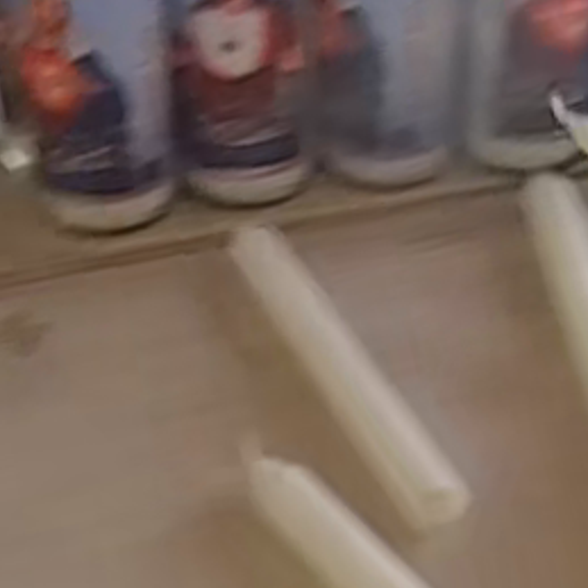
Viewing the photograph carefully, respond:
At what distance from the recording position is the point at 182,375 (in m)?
0.581

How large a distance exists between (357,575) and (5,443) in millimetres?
172

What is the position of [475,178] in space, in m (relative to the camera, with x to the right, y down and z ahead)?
(0.092, -0.059, 0.695)

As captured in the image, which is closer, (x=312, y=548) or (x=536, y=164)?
(x=312, y=548)

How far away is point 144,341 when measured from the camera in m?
0.599

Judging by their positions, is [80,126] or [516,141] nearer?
[80,126]

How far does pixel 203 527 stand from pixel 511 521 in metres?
0.114

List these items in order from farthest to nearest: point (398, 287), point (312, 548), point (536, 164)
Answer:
point (536, 164) → point (398, 287) → point (312, 548)

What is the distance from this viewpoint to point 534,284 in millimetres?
596

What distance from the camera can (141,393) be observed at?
1.888 feet

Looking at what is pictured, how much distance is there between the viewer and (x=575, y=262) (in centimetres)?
60.7

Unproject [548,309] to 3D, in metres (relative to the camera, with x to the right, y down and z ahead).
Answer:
(0.107, 0.006, 0.582)

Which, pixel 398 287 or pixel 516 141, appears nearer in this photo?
pixel 398 287

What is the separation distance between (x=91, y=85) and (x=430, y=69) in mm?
175

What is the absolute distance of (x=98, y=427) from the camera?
0.562m

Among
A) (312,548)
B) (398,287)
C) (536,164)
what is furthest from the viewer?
(536,164)

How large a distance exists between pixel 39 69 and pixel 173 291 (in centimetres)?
12.2

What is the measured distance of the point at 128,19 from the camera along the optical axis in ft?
2.048

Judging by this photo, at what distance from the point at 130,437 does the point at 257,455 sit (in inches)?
2.54

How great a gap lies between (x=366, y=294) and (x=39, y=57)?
186mm

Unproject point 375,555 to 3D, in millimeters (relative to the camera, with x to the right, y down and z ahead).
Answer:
(27, 90, 470)

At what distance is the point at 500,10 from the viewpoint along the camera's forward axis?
0.676 metres

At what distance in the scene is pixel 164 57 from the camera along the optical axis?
648mm
